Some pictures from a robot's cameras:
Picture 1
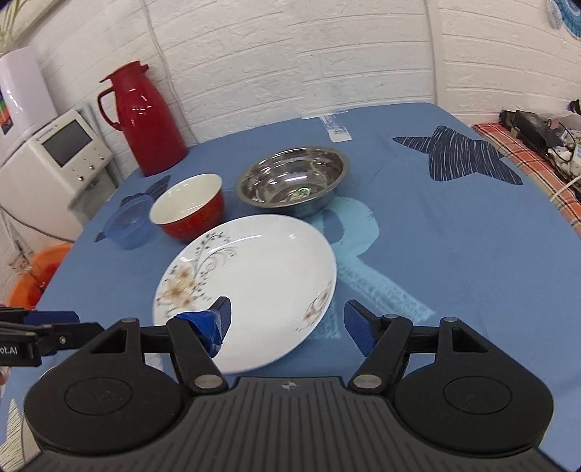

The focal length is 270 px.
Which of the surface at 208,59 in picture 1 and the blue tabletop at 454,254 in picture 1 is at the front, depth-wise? the blue tabletop at 454,254 in picture 1
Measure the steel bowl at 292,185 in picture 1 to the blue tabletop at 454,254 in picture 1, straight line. 8.9 inches
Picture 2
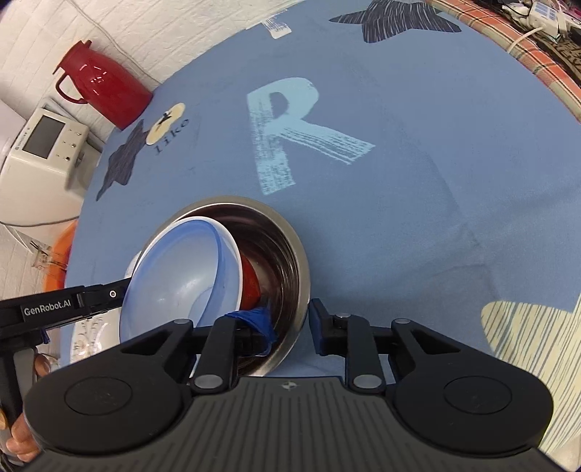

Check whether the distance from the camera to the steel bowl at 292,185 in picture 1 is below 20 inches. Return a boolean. true
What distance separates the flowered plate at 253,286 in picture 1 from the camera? 10.6 inches
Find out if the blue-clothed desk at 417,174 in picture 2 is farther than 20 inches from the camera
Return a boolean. false
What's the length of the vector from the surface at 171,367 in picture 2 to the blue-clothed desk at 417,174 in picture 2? 8.5 inches
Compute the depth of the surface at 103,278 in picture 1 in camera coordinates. 13.5 inches
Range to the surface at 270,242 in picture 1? 11.5 inches
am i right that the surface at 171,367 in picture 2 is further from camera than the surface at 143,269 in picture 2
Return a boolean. false
